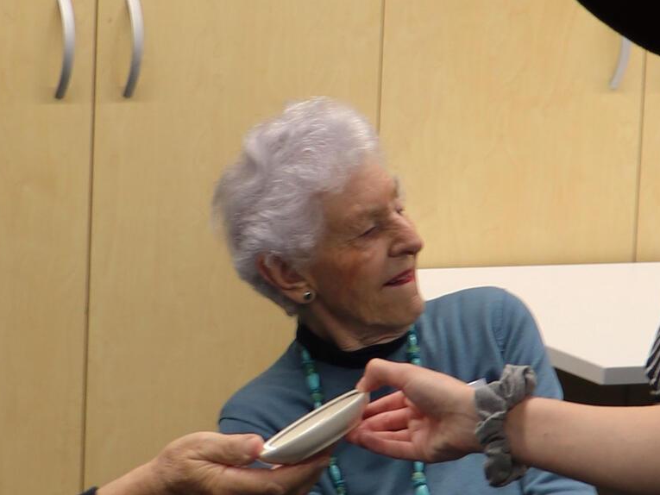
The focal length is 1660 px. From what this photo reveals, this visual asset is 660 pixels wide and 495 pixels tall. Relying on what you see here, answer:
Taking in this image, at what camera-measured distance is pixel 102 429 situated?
123 inches

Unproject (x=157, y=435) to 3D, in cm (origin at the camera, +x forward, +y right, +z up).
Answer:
(318, -33, -36)

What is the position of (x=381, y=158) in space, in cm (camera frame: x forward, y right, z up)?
(230, 7, 12)

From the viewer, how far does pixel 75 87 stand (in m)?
3.00

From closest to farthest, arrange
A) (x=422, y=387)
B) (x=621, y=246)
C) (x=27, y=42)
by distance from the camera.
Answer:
(x=422, y=387)
(x=27, y=42)
(x=621, y=246)

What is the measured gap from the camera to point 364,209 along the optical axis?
2251 mm

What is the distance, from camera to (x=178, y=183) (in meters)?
3.10

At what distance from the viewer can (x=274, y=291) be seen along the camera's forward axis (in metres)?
2.29

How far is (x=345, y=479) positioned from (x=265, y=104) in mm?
1149

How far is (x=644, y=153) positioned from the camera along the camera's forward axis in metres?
3.56

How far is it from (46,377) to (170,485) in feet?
4.47

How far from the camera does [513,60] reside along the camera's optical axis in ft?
11.2

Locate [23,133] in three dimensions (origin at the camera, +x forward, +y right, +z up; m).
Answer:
(2.99, -0.55, 0.20)

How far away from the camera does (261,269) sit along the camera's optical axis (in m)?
2.29

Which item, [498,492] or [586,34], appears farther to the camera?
[586,34]

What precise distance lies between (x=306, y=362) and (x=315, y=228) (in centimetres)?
18

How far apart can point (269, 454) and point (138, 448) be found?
4.75 ft

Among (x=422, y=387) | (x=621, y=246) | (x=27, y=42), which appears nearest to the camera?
(x=422, y=387)

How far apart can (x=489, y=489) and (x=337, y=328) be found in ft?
0.98

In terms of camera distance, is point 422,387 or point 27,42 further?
point 27,42

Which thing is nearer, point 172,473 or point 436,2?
point 172,473

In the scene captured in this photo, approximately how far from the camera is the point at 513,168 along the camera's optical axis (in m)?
3.47

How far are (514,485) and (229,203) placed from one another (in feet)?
1.83
